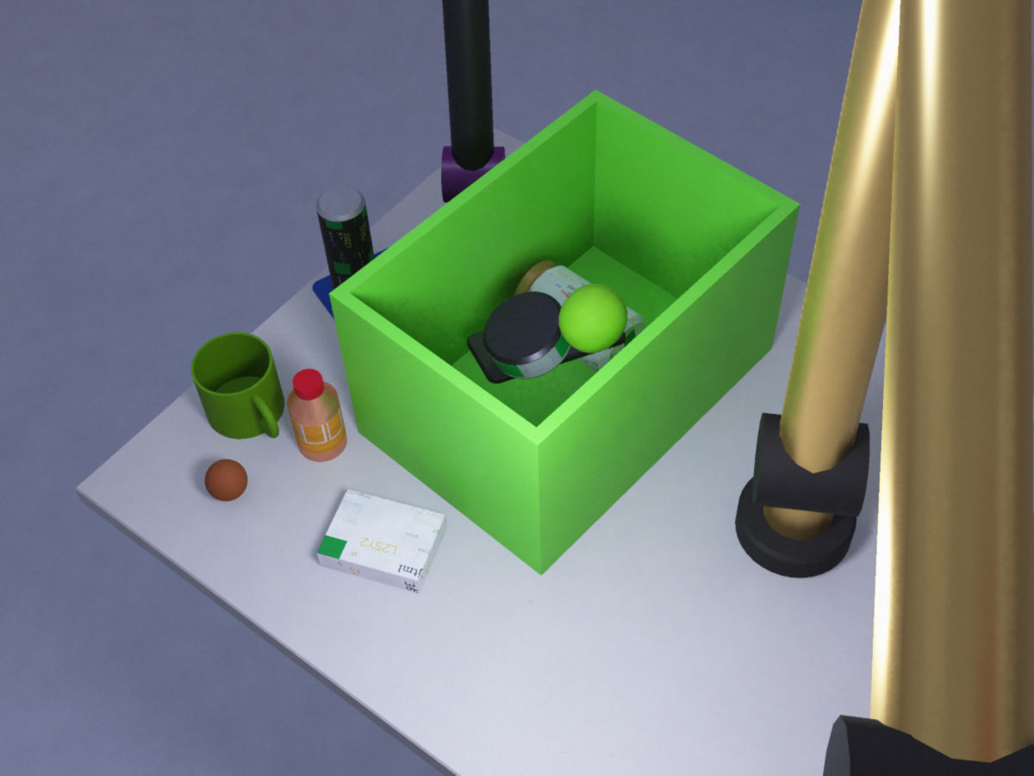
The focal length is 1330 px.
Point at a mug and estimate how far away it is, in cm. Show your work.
Position in the image: (237, 373)
Opposite edges: (223, 335), (252, 437)
Size in the image = sqrt((252 - 223)^2 + (437 - 335)^2) = 106 px
Physical size: about 11.2 cm
Depth = focal length * physical size / size in the image = 1330 * 11.2 / 106 = 140.5 cm
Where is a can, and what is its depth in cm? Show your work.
Position in the image: (345, 232)
Opposite edges: (323, 240), (370, 231)
Size in the image = sqrt((370 - 323)^2 + (240 - 231)^2) = 48 px
Physical size: about 5.1 cm
Depth = focal length * physical size / size in the image = 1330 * 5.1 / 48 = 141.3 cm
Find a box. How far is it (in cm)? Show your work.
Position in the image: (383, 541)
Opposite edges: (330, 525), (435, 555)
Size in the image = sqrt((435 - 330)^2 + (555 - 525)^2) = 109 px
Physical size: about 10.9 cm
Depth = focal length * physical size / size in the image = 1330 * 10.9 / 109 = 133.0 cm
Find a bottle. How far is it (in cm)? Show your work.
Position in the image: (316, 416)
Opposite edges: (291, 421), (340, 409)
Size in the image = sqrt((340 - 291)^2 + (421 - 409)^2) = 50 px
Physical size: about 5.0 cm
Depth = focal length * physical size / size in the image = 1330 * 5.0 / 50 = 133.0 cm
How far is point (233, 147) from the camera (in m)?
2.675
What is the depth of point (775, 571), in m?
1.279
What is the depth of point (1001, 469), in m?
0.574
